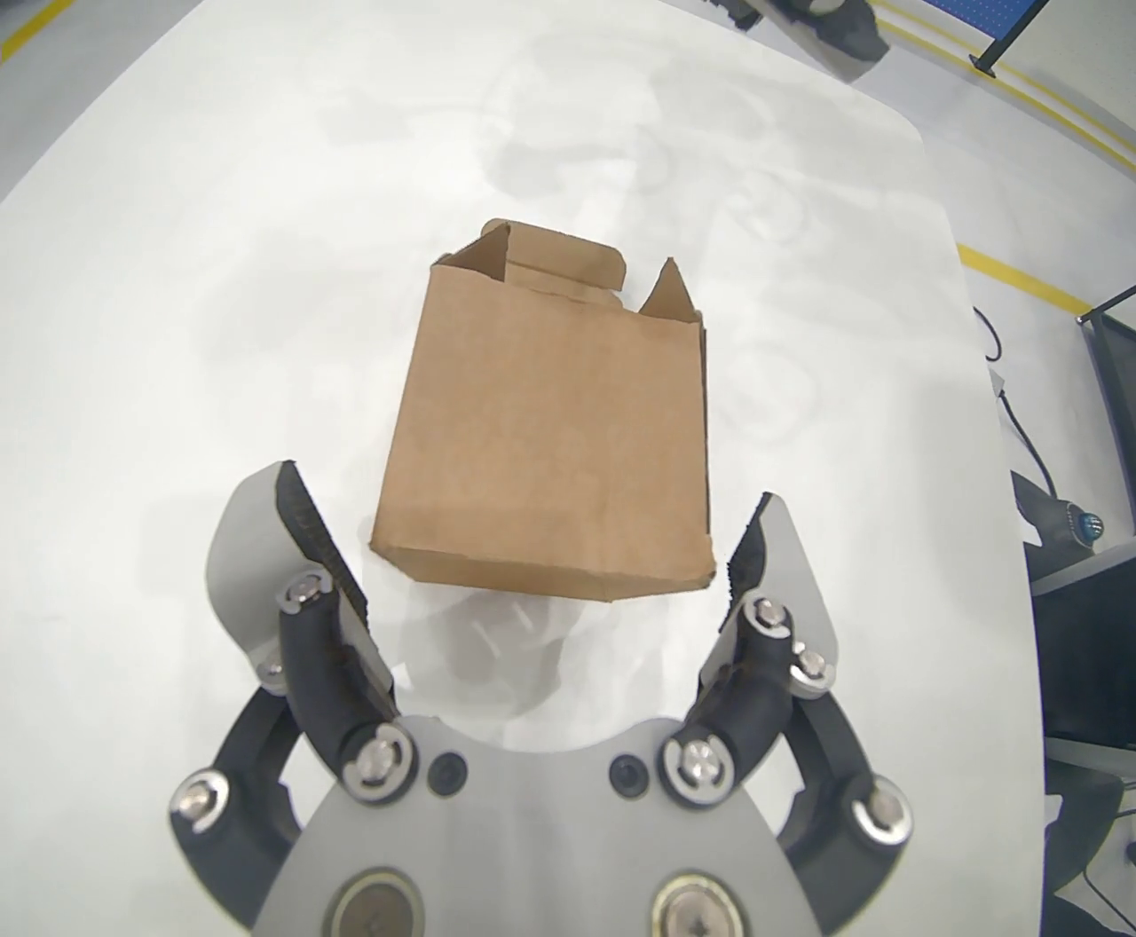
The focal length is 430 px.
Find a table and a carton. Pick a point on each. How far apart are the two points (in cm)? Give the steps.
Table: at (179, 267), depth ≈ 18.8 cm
Carton: at (552, 444), depth ≈ 10.3 cm
Offset in the image plane ≈ 19.4 cm
Depth offset = 18.8 - 10.3 = 8.5 cm
Straight-line distance = sqrt(offset in the image plane^2 + depth offset^2) = sqrt(19.4^2 + 8.5^2) = 21.2 cm
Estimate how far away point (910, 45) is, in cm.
187.1
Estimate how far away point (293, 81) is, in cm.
23.8
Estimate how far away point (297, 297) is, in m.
0.194
